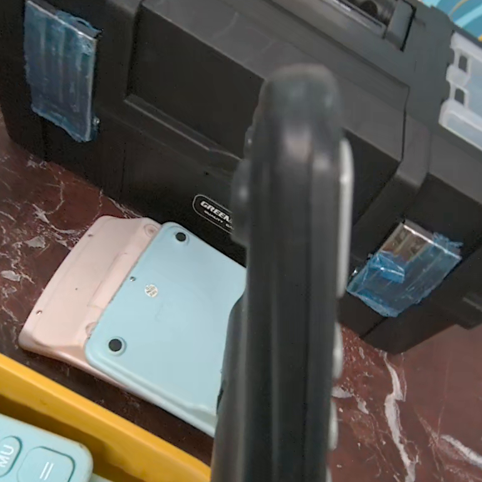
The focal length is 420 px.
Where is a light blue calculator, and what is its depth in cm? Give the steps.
Pixel: (158, 337)
Edges: (142, 397), (231, 260)
Size in the image = sqrt((231 - 142)^2 + (397 - 260)^2) = 163 px
Actual size ≈ 11.2 cm
Distance = focal length * actual size / size in the image = 420 * 11.2 / 163 = 28.9 cm
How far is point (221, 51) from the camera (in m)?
0.24
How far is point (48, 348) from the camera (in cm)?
27.3
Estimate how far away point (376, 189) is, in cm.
25.8
